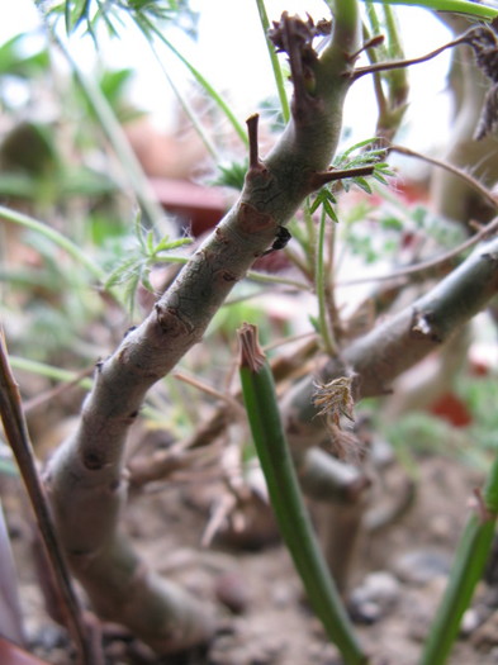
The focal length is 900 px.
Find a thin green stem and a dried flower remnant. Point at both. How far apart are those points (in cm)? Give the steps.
Thin green stem: at (323, 290), depth ≈ 21.6 cm
Dried flower remnant: at (299, 46), depth ≈ 16.0 cm
Difference in the image plane ≈ 4.2 cm
Depth difference = 21.6 - 16.0 = 5.6 cm
Straight-line distance = √(difference in the image plane² + depth difference²) = √(4.2² + 5.6²) = 7.0 cm
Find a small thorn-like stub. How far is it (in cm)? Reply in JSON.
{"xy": [338, 175], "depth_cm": 16.8}
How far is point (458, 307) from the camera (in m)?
0.207
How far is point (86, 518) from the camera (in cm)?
23.2
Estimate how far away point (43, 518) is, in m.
0.225
